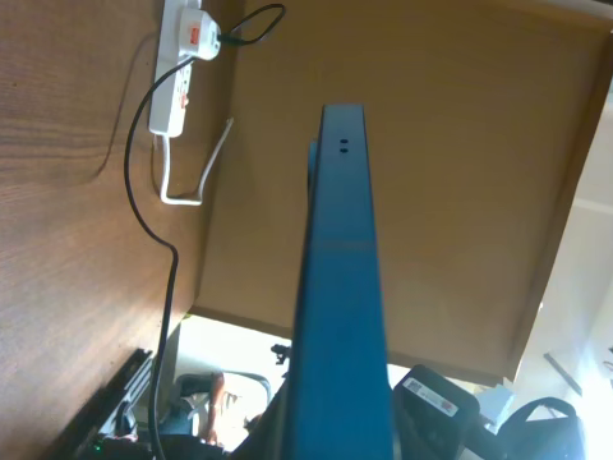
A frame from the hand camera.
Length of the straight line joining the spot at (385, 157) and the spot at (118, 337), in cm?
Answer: 59.6 cm
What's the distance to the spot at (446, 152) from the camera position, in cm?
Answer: 86.1 cm
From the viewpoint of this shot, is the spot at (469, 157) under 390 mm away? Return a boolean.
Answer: false
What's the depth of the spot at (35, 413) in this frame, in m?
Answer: 0.411 m
